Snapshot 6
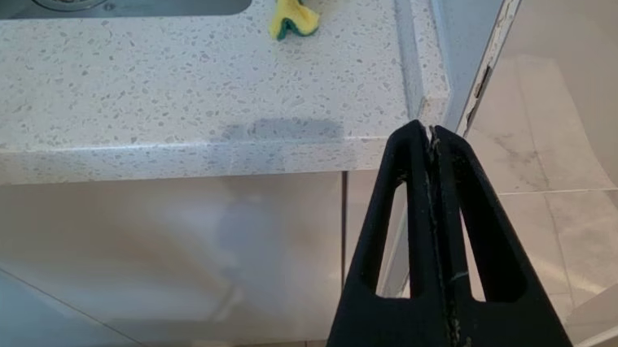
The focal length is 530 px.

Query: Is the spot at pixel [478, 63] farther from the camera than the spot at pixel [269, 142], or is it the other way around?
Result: spot at pixel [269, 142]
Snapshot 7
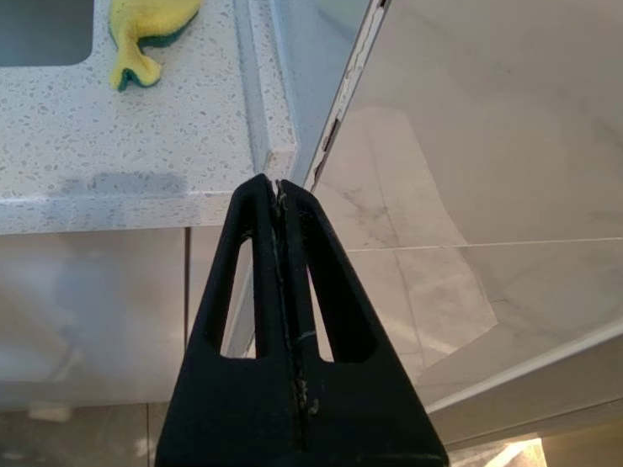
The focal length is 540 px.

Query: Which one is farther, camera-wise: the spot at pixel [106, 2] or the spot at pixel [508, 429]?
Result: spot at pixel [508, 429]
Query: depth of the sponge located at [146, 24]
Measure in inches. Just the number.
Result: 12.8
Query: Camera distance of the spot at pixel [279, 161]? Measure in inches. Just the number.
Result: 11.2
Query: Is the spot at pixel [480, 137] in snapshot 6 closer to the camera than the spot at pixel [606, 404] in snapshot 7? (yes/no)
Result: Yes
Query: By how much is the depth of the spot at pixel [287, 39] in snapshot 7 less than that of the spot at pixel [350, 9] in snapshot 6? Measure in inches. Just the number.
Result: 2.2
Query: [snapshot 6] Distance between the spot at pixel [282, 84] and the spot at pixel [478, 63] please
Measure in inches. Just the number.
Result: 5.4
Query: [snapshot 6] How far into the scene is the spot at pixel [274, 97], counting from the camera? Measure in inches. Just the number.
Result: 12.6
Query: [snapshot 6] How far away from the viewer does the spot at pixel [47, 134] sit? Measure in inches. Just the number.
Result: 12.4
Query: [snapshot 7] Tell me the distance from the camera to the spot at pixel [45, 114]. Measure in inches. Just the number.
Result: 11.8
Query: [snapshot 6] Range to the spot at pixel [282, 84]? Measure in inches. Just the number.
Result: 12.7
